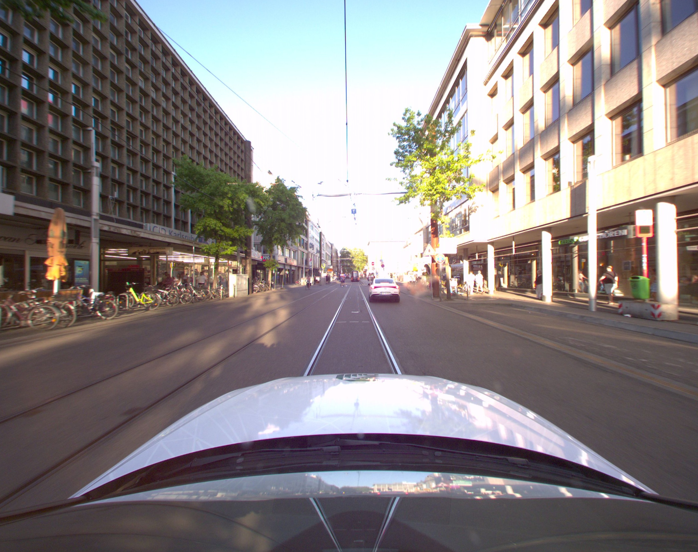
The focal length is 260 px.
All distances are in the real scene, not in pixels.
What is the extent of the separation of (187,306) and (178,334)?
6.97 meters

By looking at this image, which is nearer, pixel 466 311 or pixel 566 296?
pixel 466 311

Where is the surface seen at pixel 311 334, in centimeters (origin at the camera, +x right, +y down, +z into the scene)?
(-116, 163, 715)

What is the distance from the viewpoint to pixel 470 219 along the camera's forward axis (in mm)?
19266

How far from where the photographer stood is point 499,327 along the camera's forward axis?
792 cm

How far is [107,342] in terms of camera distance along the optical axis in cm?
617

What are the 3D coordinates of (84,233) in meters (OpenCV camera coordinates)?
(-12.10, -1.81, 11.72)

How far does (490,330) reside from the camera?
748cm

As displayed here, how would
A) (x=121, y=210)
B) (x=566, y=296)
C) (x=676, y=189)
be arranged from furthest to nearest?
(x=566, y=296) > (x=121, y=210) > (x=676, y=189)

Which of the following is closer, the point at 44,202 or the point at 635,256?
the point at 44,202

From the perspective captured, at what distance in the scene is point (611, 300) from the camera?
1182 centimetres

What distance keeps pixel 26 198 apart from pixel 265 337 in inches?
477

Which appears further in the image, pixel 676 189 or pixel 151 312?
pixel 151 312

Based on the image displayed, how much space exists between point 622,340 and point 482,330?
293cm

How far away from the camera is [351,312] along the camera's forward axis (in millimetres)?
11297

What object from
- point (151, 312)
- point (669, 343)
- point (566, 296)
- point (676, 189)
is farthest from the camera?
point (566, 296)

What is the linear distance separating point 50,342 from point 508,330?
11567 millimetres

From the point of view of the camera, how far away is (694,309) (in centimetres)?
1006

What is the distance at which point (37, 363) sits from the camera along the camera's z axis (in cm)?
468

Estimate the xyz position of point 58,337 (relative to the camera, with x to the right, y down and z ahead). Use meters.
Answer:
(-7.35, 1.55, 6.50)

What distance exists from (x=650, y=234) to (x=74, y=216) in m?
20.5

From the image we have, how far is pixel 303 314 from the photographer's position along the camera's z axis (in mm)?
10688

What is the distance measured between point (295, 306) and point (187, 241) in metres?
8.67
